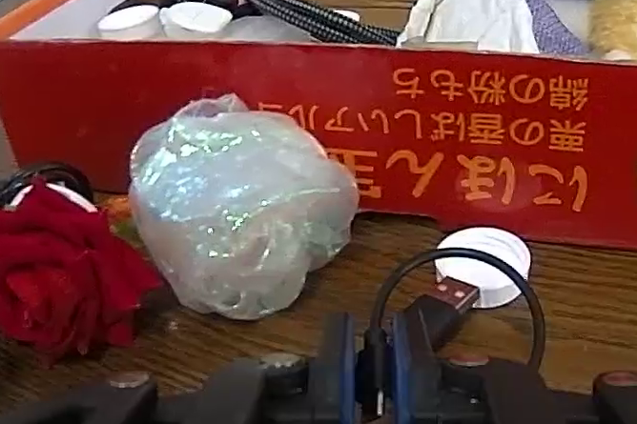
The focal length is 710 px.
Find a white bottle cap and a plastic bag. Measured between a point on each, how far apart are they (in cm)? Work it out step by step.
White bottle cap: at (494, 283), depth ≈ 20.9 cm
Plastic bag: at (239, 202), depth ≈ 19.4 cm
Difference across the image ≈ 7.8 cm
Depth difference = 20.9 − 19.4 = 1.5 cm
Total distance = √(difference across the image² + depth difference²) = √(7.8² + 1.5²) = 7.9 cm
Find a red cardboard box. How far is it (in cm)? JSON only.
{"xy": [568, 150], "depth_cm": 21.1}
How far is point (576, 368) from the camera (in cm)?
18.9
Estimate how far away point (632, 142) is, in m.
0.203
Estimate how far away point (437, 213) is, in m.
0.239
